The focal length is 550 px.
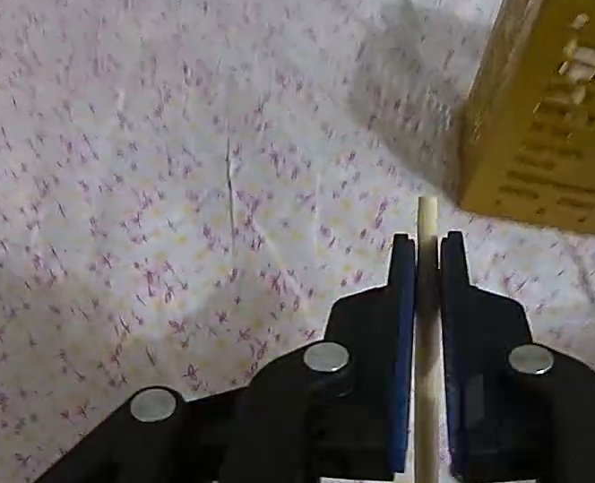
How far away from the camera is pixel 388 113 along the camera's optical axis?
0.945 ft

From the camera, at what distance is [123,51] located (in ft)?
1.004

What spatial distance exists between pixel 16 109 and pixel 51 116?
0.025 meters

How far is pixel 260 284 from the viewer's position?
9.31 inches

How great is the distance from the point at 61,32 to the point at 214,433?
1.026 ft

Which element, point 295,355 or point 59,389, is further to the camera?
point 59,389

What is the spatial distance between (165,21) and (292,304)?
20.1cm

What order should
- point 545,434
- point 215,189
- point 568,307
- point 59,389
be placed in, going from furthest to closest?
point 215,189 > point 568,307 > point 59,389 > point 545,434

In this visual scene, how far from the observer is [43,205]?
250 millimetres

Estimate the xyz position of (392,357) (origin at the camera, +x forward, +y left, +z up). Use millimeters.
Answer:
(87, -14, -19)

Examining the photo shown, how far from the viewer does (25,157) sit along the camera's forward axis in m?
0.263

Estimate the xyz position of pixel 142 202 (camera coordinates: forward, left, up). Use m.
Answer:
(0.254, 0.074, 0.015)

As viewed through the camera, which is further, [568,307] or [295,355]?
[568,307]

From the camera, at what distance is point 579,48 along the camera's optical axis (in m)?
0.170

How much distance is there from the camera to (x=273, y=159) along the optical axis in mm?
269

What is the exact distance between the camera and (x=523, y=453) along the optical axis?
0.070 meters

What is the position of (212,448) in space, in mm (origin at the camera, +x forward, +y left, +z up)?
(78, 14, -31)

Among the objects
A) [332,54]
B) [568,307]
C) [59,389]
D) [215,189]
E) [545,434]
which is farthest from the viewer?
[332,54]

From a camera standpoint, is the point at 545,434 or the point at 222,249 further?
the point at 222,249

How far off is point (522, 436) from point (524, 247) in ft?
0.631

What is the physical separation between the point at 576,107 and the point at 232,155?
0.529 feet

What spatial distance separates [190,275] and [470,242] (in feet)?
0.417

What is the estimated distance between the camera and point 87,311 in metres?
0.225
